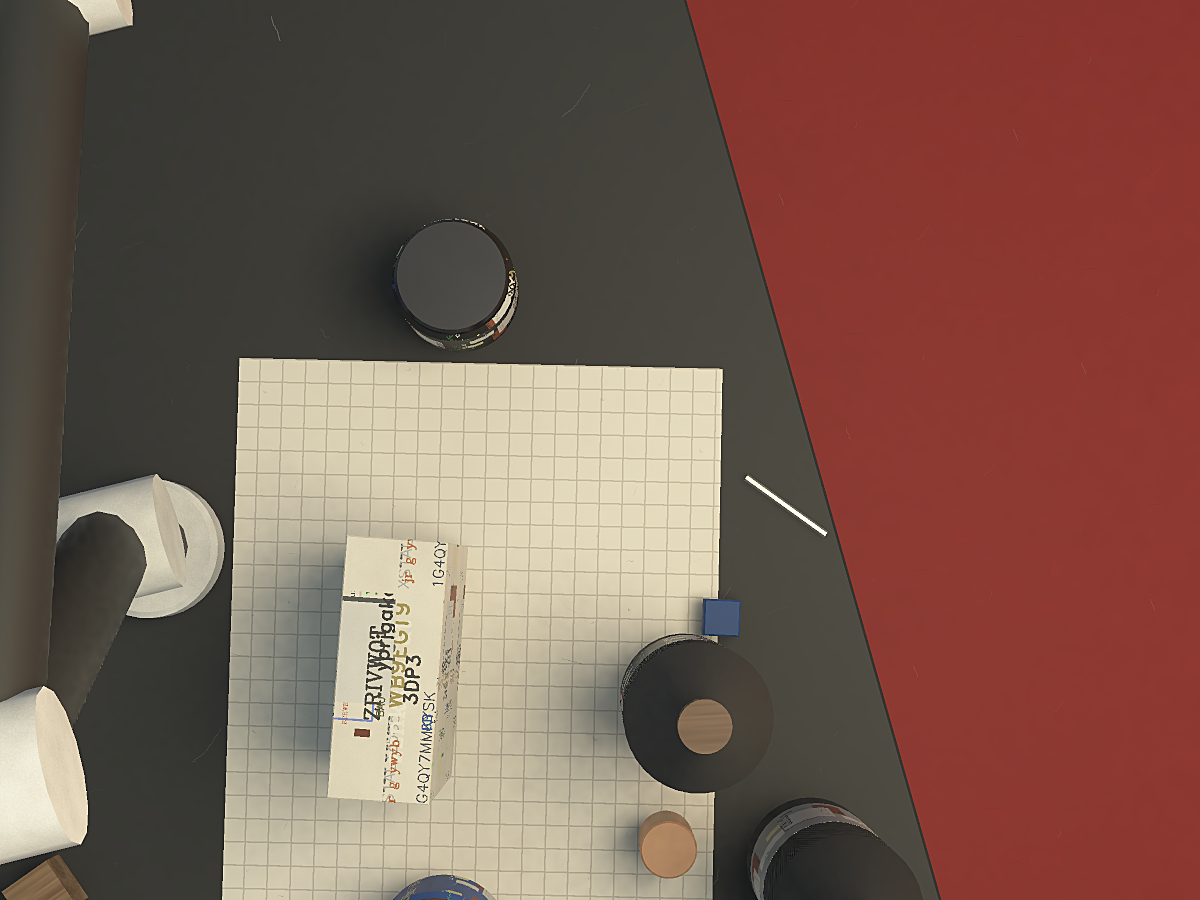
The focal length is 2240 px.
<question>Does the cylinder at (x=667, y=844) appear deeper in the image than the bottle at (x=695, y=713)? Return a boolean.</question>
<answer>true</answer>
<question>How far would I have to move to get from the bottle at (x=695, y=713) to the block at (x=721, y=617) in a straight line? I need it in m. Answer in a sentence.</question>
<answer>distance from the bottle at (x=695, y=713) to the block at (x=721, y=617) is roughly 0.29 metres</answer>
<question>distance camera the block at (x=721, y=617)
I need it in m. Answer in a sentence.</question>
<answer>The block at (x=721, y=617) has a depth from the camera of 1.52 metres.</answer>
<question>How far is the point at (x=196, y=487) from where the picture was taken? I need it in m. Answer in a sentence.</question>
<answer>Along the camera's viewing axis, the point at (x=196, y=487) is 1.55 metres out.</answer>
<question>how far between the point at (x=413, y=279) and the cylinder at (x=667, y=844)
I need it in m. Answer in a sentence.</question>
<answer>The distance separating the point at (x=413, y=279) and the cylinder at (x=667, y=844) is roughly 0.41 metres.</answer>
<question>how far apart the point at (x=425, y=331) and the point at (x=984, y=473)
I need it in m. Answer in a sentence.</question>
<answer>The point at (x=425, y=331) and the point at (x=984, y=473) sit about 1.16 metres from each other.</answer>
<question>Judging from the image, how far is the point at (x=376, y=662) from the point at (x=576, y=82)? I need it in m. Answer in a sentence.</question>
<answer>The point at (x=376, y=662) and the point at (x=576, y=82) are 0.46 metres apart.</answer>
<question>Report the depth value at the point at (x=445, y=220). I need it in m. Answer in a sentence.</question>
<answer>The camera's distance to the point at (x=445, y=220) comes out to 1.46 metres.</answer>
